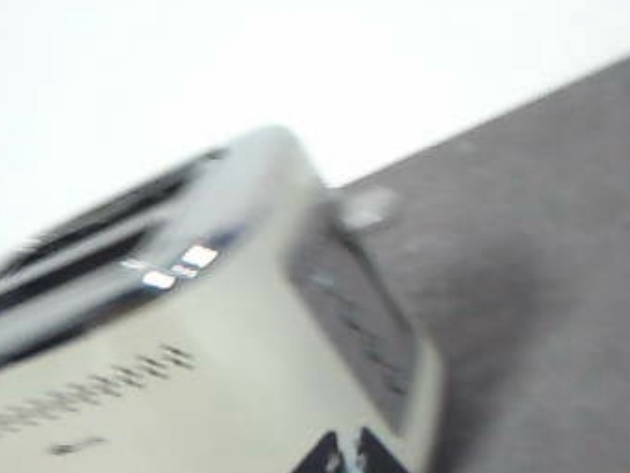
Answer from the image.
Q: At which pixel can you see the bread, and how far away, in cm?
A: I don't see the bread anywhere in the frame.
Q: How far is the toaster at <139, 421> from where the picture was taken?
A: 37 cm
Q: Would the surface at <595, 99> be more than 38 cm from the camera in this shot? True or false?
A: True
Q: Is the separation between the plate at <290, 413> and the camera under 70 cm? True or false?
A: I can't see the plate here.
